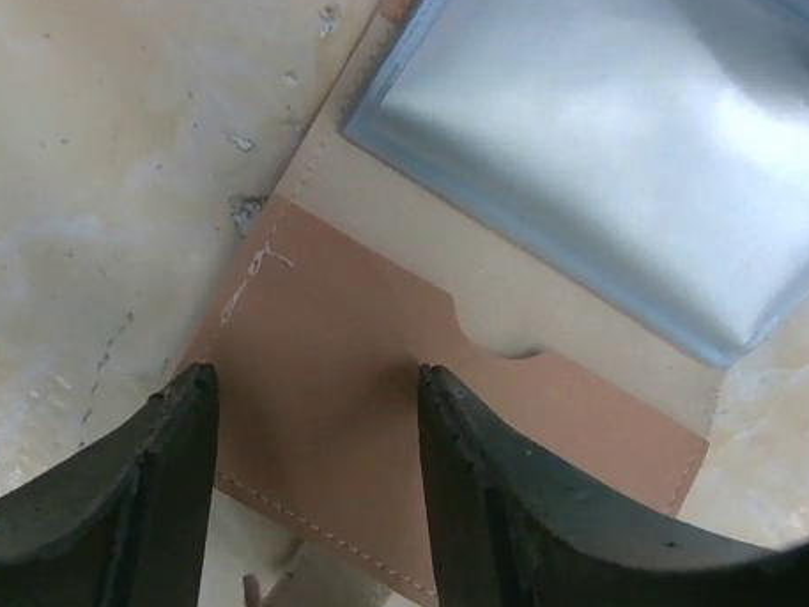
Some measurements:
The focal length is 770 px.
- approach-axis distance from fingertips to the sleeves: 4.0 cm.
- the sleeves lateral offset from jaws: Right: 6.4 cm.
